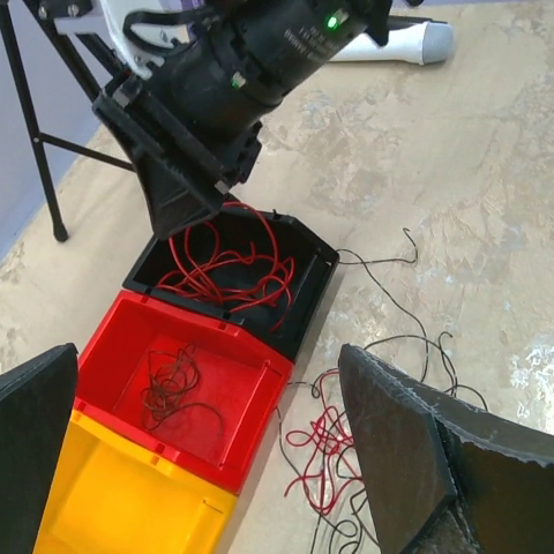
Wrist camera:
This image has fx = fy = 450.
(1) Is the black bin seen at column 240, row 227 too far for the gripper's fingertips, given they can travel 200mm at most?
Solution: Yes.
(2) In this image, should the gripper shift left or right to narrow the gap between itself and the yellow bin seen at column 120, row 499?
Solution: Left.
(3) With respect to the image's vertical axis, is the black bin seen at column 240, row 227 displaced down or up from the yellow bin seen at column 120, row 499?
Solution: Up.
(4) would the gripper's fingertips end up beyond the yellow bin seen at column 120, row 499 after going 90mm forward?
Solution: Yes.
